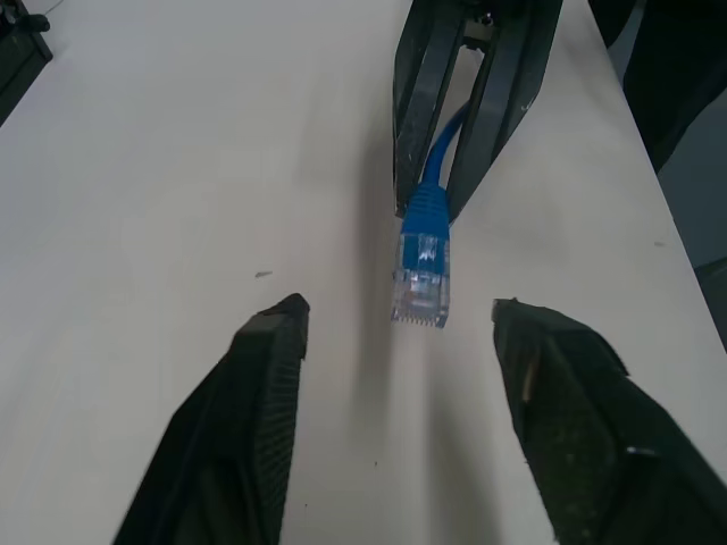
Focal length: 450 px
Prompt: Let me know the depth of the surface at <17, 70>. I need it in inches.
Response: 9.7 inches

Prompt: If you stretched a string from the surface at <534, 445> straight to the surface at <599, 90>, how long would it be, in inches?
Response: 9.1 inches

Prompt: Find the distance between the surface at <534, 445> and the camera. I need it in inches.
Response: 3.2 inches

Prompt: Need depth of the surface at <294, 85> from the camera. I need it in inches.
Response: 9.6 inches

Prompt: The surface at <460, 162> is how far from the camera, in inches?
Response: 4.6 inches

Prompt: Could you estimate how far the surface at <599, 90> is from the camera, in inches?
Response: 9.5 inches

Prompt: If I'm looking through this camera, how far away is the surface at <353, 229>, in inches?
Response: 7.1 inches

